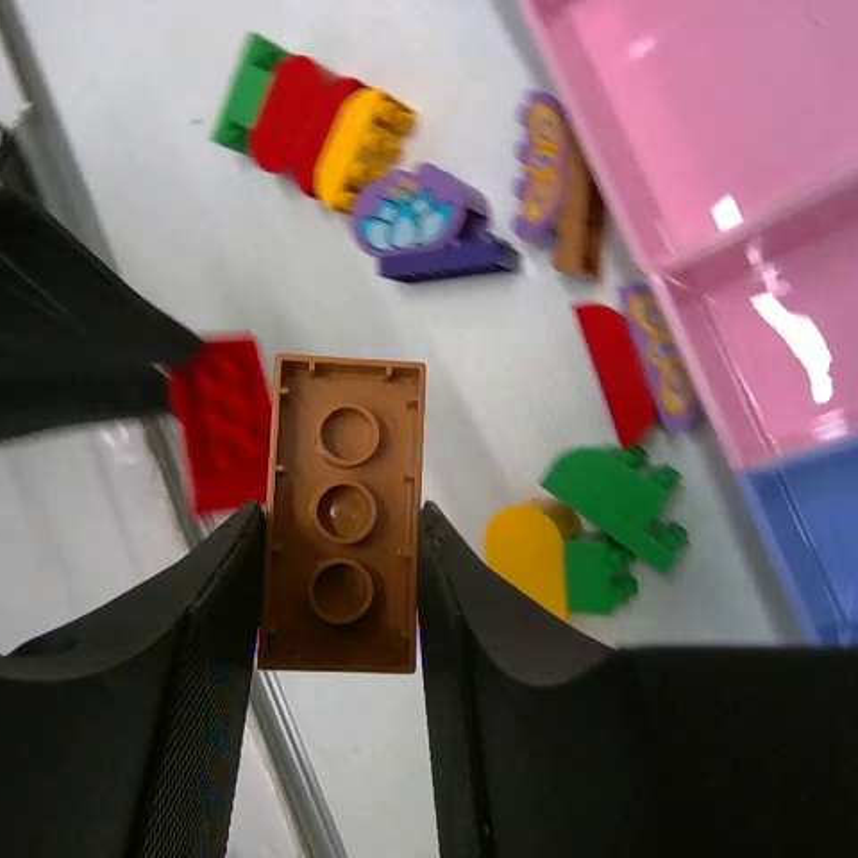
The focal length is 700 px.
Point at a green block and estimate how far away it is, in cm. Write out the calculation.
Pixel: (258, 63)
Endpoints: (226, 145), (269, 41)
Apparent size = sqrt((269 - 226)^2 + (145 - 41)^2) = 113 px
True size ≈ 6.1 cm
Depth = focal length * true size / apparent size = 700 * 6.1 / 113 = 37.8 cm
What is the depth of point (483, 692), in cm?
6.5
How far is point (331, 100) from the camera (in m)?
0.36
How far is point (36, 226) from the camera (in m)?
0.23
